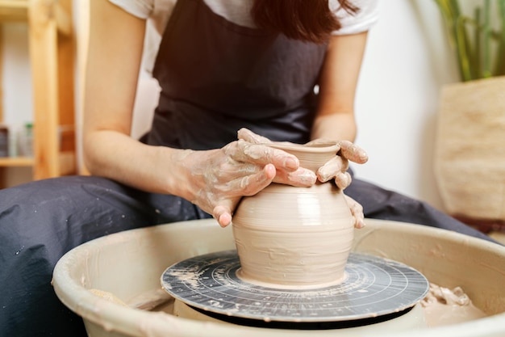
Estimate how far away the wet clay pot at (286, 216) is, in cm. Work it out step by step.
Edge pixels: (292, 143), (292, 287)
True size ≈ 22.0 cm
Apparent size = 287 - 143 = 144 px
Focal length ≈ 490 px
Depth = focal length * true size / apparent size = 490 * 22.0 / 144 = 74.9 cm
